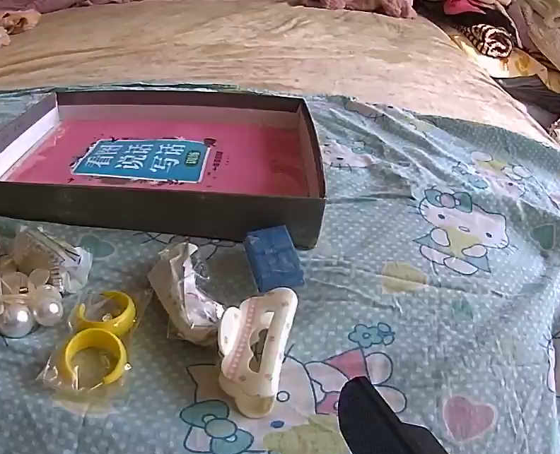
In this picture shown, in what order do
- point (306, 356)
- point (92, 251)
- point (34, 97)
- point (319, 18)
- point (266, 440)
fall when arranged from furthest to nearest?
point (319, 18) > point (34, 97) > point (92, 251) > point (306, 356) > point (266, 440)

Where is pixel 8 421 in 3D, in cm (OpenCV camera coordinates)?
(-14.0, 10.5, 18.1)

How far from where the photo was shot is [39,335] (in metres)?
0.229

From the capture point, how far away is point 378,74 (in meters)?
0.769

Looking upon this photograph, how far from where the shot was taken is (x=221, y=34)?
0.899 m

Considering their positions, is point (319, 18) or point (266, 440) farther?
point (319, 18)

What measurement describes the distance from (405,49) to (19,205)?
947 mm

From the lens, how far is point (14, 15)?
1019 mm

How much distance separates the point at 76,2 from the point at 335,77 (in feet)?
3.937

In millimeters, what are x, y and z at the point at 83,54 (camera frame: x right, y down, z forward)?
(-366, -353, 747)

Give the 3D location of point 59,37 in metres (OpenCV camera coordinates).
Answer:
(-0.517, -0.490, 0.908)

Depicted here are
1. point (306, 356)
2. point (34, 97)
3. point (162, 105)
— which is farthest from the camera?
point (34, 97)

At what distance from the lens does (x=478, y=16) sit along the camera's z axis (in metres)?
1.439

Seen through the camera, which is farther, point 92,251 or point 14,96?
point 14,96

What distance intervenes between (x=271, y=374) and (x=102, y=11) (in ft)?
4.623

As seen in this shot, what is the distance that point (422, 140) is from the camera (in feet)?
1.649

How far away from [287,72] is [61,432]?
64.5 centimetres

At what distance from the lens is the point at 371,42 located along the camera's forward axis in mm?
1004

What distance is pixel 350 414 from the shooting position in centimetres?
10.8

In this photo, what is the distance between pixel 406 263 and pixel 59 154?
34.4 cm

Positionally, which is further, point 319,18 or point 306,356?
point 319,18

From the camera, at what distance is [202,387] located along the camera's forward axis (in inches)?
8.88

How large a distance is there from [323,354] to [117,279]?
145mm
